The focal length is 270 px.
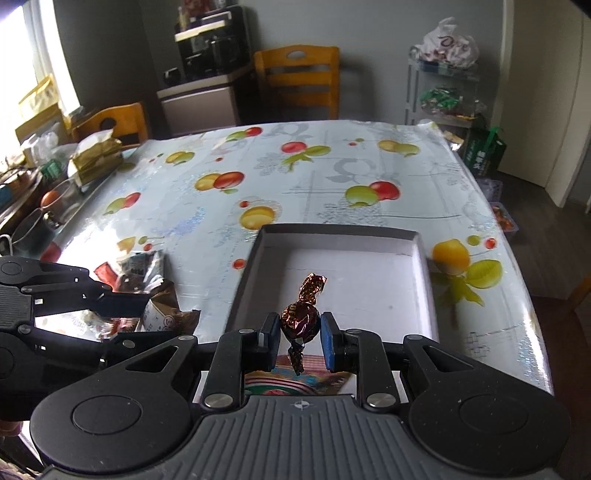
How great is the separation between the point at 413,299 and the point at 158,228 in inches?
15.96

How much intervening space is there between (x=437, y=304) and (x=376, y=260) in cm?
9.2

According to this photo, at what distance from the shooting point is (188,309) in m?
0.311

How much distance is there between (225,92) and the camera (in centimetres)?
105.5

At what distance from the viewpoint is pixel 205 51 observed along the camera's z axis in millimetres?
1056

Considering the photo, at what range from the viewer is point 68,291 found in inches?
5.26

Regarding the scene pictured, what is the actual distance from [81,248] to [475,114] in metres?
1.640

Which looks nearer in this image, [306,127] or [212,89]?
[306,127]

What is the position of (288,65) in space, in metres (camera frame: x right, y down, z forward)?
(-0.067, -0.955, 1.168)

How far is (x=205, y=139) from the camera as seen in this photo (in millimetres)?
653

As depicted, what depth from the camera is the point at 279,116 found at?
1.361 metres

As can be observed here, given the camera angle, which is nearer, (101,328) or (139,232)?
(101,328)

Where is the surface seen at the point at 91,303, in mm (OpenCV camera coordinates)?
(-144, 35, 145)

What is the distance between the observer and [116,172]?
1.936 feet

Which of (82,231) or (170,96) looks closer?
(82,231)

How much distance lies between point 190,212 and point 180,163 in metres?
0.221

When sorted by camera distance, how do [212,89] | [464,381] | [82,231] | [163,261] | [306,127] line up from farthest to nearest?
[212,89] → [306,127] → [82,231] → [163,261] → [464,381]

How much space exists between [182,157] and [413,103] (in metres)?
1.175

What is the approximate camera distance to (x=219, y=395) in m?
0.058

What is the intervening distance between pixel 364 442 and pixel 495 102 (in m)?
1.793

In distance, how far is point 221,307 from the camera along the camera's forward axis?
1.016 feet

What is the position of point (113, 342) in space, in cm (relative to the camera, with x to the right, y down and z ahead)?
(-10.1, 4.8, 11.7)

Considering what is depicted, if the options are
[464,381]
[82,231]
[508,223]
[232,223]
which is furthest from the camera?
[508,223]
